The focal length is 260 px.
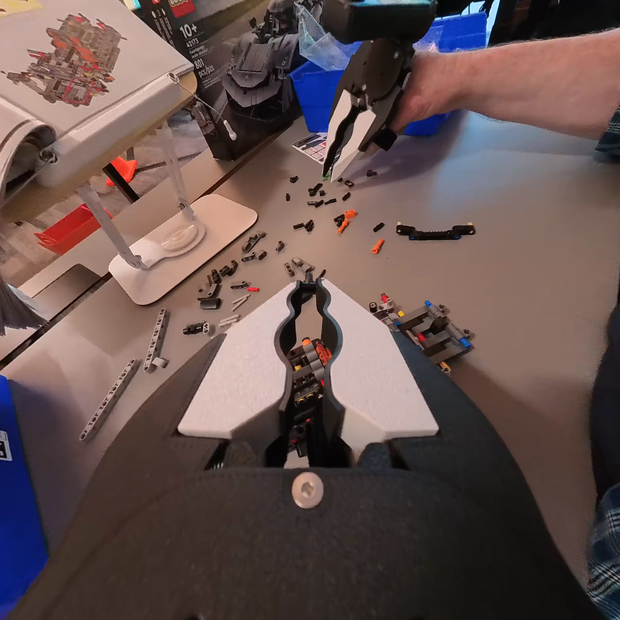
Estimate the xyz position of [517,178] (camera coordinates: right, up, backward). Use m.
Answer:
(0.272, 0.173, -0.341)

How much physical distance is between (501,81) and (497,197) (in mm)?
123

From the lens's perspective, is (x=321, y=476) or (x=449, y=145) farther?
(x=449, y=145)

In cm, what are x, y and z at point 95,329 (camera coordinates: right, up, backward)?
(-29.0, -2.7, -35.3)

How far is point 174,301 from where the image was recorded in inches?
13.80

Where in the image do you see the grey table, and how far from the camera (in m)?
(470, 302), 0.256 m

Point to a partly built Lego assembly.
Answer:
(431, 330)

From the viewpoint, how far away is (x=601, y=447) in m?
0.173

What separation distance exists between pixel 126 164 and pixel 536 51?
3395 millimetres

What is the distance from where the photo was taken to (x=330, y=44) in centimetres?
40.3

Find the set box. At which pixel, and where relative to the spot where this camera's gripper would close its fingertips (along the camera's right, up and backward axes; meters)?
(234, 67), offset (-0.140, 0.437, -0.334)

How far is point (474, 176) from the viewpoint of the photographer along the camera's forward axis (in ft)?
1.187

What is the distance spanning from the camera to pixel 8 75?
9.13 inches

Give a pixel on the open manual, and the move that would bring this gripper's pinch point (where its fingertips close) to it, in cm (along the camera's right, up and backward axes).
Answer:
(67, 63), offset (-24.6, 23.4, -11.2)

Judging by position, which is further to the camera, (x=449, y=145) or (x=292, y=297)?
(x=449, y=145)

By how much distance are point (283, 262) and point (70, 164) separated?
0.224 m

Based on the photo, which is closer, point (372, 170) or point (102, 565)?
point (102, 565)

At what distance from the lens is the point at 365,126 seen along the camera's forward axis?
12.79 inches

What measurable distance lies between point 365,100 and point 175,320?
37.3 cm

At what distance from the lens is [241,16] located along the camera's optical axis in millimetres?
457

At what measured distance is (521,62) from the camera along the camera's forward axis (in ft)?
0.918
